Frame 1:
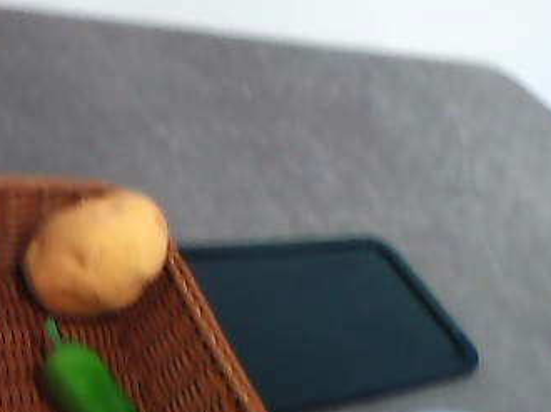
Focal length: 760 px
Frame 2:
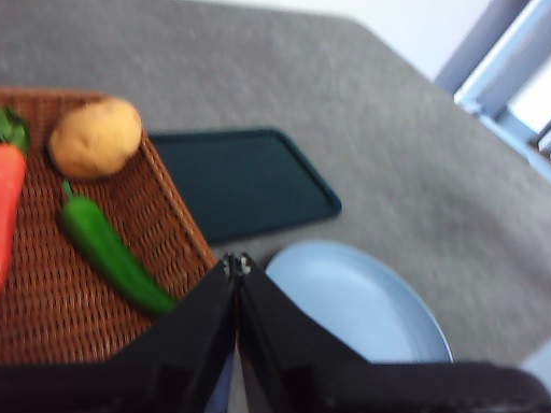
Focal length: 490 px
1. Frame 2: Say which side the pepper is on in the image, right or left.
left
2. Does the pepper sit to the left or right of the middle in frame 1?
left
